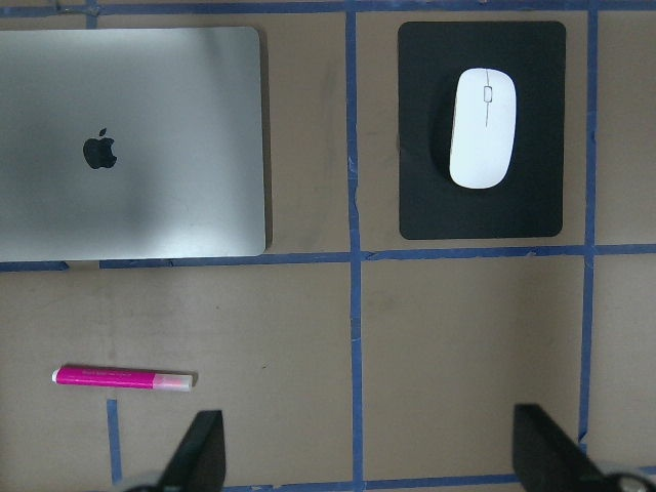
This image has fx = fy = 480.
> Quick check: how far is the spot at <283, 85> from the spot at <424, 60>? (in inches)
It's about 5 inches.
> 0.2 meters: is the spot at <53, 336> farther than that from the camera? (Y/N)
Y
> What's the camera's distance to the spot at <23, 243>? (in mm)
The depth is 455 millimeters.
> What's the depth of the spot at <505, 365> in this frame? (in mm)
493 millimeters or so.
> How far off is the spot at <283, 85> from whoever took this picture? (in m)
Depth: 0.46 meters.
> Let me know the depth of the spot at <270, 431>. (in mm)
I'd say 489 millimeters.
